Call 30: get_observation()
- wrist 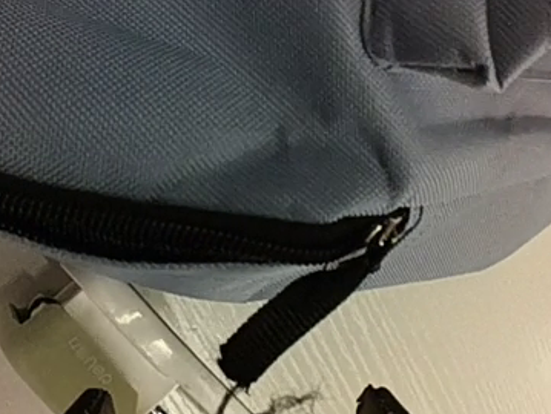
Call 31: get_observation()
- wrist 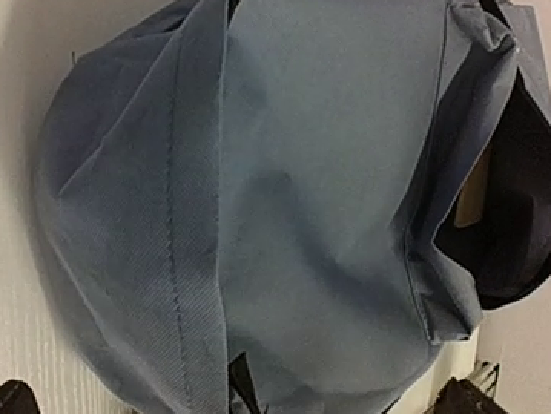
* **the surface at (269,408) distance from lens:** 223 mm
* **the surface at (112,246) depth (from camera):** 178 mm
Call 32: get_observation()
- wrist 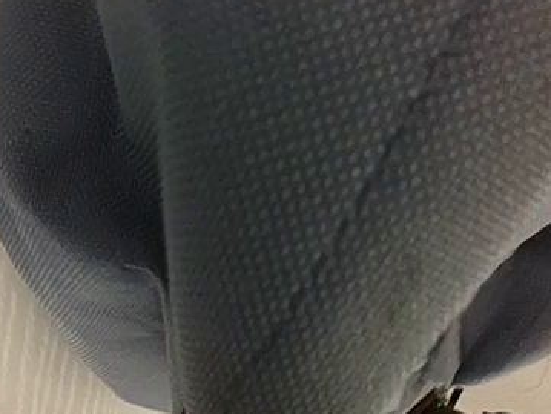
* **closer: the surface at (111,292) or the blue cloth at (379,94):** the blue cloth at (379,94)
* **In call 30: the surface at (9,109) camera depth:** 88 mm
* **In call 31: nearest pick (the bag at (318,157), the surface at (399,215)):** the bag at (318,157)
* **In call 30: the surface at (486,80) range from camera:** 97 mm
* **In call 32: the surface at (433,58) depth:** 59 mm
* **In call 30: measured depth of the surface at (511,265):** 242 mm
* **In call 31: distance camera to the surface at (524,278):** 315 mm
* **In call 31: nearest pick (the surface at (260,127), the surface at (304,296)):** the surface at (260,127)
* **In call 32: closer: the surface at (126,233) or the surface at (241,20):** the surface at (241,20)
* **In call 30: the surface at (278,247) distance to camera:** 108 mm
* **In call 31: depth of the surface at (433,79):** 266 mm
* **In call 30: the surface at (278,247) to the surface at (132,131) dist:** 38 mm
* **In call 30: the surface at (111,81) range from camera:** 98 mm
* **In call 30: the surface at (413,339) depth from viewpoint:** 208 mm
